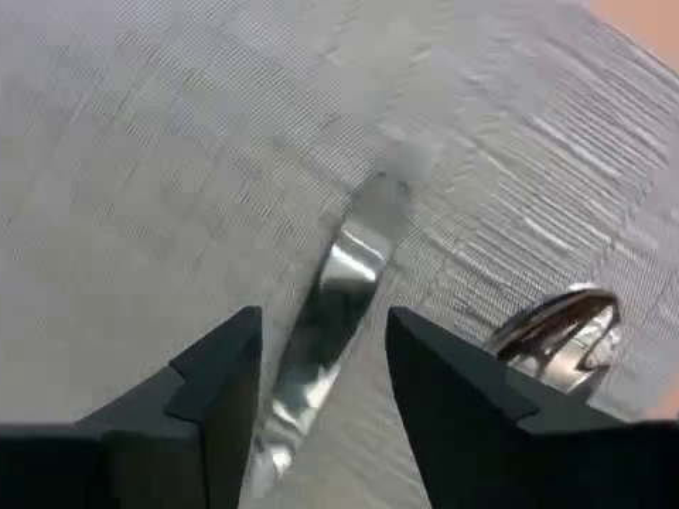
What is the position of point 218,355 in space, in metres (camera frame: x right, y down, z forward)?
(-0.021, 0.017, 0.077)

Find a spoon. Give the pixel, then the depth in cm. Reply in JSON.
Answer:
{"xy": [558, 340], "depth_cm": 13.5}

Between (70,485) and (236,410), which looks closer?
(70,485)

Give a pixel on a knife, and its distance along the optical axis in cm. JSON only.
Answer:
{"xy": [330, 332], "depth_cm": 14.9}

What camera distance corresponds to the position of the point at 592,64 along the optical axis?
0.517ft

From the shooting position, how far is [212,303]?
0.470 ft

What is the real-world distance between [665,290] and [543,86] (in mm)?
80

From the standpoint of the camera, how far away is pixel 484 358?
0.081 meters

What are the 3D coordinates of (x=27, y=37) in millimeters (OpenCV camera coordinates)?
(-96, -67, 132)

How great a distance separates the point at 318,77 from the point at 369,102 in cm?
1.8

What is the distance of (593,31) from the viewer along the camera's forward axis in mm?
157

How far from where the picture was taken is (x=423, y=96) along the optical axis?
15.0cm

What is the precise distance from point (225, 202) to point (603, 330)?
0.384 ft

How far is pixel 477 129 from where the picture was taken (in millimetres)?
153

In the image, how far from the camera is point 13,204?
13.3cm

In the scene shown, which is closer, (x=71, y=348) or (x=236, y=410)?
(x=236, y=410)

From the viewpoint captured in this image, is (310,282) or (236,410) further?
(310,282)

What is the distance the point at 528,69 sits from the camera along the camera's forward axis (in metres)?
0.155
